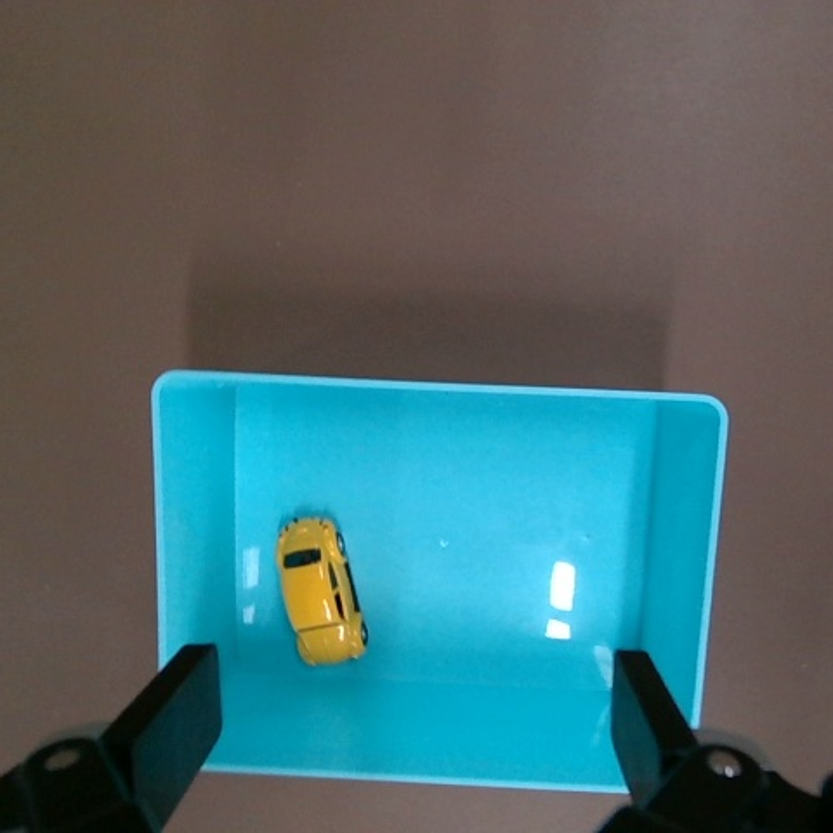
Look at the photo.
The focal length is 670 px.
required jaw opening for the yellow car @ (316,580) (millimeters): 47
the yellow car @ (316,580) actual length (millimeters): 104
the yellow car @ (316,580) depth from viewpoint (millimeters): 451
